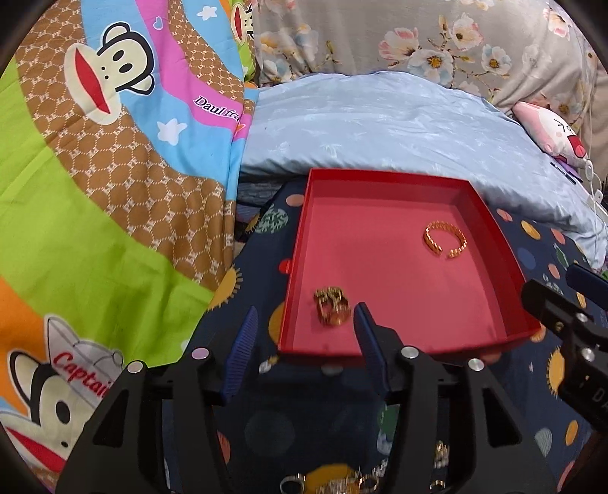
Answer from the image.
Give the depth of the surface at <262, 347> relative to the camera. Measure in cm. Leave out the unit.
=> 19.5
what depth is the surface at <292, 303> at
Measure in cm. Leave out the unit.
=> 18.8
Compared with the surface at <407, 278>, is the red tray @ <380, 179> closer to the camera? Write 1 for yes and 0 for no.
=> 0
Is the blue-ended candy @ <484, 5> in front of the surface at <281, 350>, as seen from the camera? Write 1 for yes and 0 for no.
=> blue-ended candy not visible
